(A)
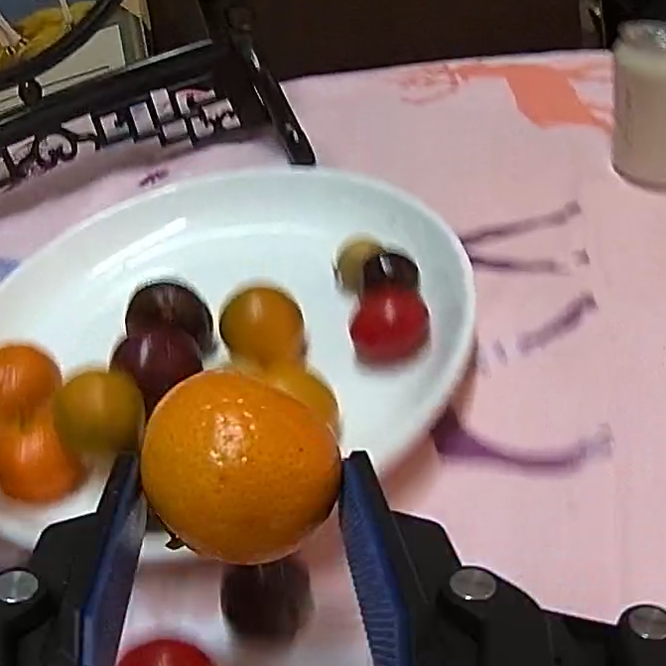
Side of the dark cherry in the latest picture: left.
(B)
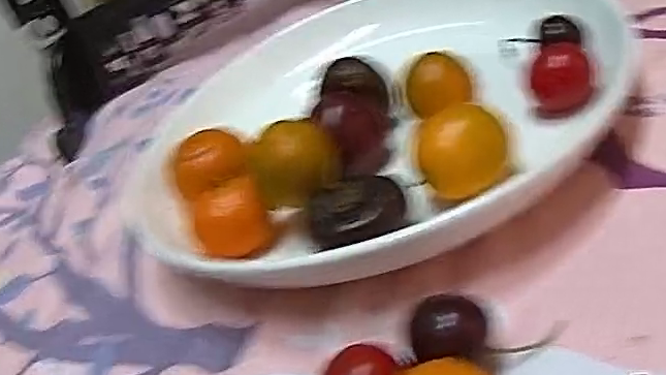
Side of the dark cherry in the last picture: right.
